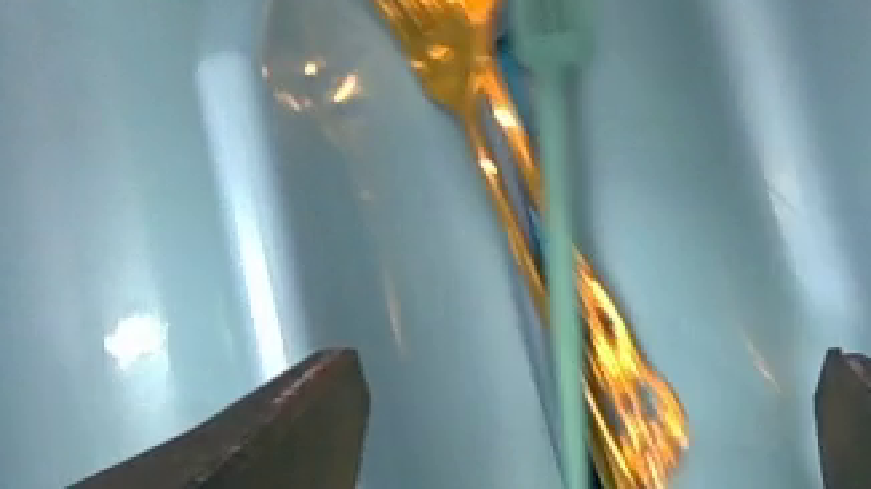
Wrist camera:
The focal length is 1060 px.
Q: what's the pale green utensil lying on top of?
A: the gold utensils
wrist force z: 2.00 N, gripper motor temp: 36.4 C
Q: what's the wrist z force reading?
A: The wrist z force reads 2.00 N.
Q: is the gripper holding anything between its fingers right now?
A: no, nothing gripped
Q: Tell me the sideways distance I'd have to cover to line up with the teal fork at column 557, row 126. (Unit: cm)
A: 0.9 left
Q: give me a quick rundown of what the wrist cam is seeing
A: Shiny gold utensils and a pale green one lie overlapping on a glossy light blue surface, with a clear see-through utensil off to the left. Dark gripper fingers show at the lower left and right edges, and the surface has bright light reflections on it.
